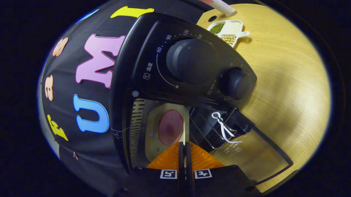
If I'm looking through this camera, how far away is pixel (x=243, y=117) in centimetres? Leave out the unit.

12

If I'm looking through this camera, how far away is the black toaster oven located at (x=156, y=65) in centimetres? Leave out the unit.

6

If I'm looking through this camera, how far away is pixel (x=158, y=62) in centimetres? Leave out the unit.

6

